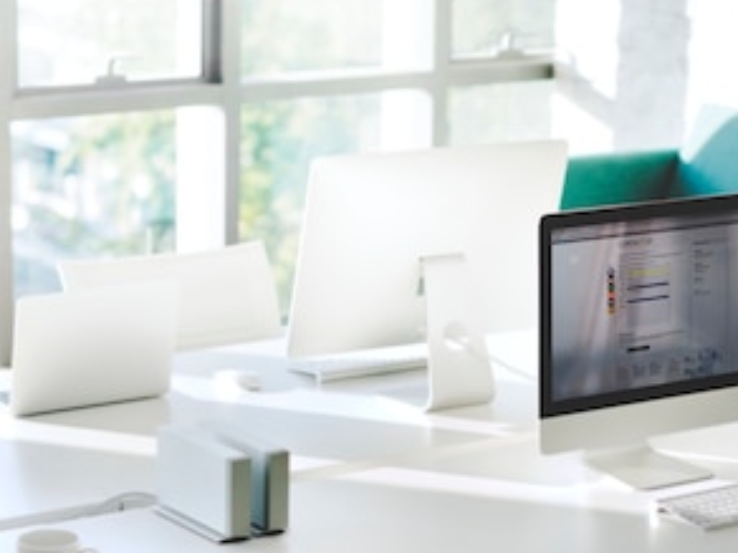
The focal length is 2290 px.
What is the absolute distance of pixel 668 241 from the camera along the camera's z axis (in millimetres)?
3808

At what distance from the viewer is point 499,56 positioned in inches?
308

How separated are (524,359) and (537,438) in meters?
0.56

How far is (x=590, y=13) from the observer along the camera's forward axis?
7.84 metres

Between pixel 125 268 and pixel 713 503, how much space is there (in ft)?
4.55

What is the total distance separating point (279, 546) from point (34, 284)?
3.56 m

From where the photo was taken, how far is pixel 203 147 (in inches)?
283

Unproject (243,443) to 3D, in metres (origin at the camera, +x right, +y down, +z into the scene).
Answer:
(-0.19, 0.26, 3.52)

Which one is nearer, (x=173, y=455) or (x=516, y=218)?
(x=173, y=455)

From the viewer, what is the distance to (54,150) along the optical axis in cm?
684

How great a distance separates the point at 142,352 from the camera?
13.7ft

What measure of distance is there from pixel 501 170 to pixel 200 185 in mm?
3031

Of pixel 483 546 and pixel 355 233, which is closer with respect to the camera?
pixel 483 546

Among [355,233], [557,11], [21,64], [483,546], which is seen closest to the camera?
[483,546]

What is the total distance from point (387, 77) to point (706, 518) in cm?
405

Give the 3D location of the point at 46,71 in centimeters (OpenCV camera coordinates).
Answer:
(-94, -60, 679)

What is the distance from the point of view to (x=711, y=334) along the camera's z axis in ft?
12.8

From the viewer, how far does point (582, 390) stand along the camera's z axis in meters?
3.75

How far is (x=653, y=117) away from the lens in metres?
7.69

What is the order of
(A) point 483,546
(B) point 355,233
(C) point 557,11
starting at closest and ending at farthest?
(A) point 483,546, (B) point 355,233, (C) point 557,11

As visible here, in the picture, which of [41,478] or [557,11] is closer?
[41,478]

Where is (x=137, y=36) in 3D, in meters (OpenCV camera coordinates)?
(-0.69, -0.72, 6.97)

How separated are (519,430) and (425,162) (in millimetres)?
523
